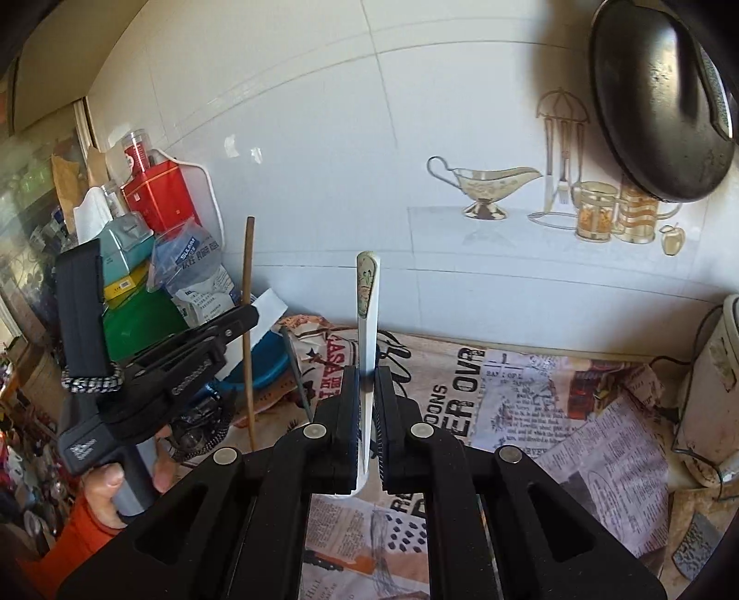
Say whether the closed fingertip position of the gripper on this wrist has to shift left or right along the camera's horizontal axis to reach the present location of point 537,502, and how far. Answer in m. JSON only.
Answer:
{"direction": "right", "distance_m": 0.044}

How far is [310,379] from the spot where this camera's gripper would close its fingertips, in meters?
0.394

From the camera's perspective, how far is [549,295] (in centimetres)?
33.0

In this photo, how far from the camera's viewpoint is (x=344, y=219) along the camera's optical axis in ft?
1.274

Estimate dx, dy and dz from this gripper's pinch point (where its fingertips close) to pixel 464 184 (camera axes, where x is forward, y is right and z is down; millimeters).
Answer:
(163, 118, -175)

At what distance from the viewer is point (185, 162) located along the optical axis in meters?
0.407

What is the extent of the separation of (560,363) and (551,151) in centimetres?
29.6

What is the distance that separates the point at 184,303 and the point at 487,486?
46.1 cm

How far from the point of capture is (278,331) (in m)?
0.468

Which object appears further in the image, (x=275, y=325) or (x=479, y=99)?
(x=275, y=325)

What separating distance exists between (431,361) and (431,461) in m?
0.419

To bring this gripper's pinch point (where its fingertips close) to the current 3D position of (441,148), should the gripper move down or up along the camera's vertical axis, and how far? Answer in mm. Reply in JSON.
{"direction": "up", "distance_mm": 211}

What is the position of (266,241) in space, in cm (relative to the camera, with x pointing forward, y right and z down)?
(47.4, -16.6, -11.1)

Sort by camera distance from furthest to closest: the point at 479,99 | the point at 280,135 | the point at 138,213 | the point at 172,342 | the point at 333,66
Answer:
the point at 138,213 > the point at 280,135 > the point at 333,66 > the point at 479,99 > the point at 172,342

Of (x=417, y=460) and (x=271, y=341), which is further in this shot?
(x=271, y=341)

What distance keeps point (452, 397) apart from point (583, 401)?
22.3 cm

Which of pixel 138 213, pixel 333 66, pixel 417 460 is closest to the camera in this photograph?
pixel 417 460

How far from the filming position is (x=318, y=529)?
285 millimetres

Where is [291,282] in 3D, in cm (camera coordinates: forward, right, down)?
(51.6, -12.8, -4.2)

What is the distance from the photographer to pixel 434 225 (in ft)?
1.121

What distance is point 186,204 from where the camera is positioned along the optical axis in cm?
46.5

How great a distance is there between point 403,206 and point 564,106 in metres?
0.237

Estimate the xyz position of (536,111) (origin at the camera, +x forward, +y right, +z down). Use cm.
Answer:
(20.3, 18.1, -19.9)

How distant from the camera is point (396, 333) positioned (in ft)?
1.471

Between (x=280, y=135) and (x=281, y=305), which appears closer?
(x=280, y=135)

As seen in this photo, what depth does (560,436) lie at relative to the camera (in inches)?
11.95

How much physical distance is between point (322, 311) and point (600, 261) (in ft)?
1.527
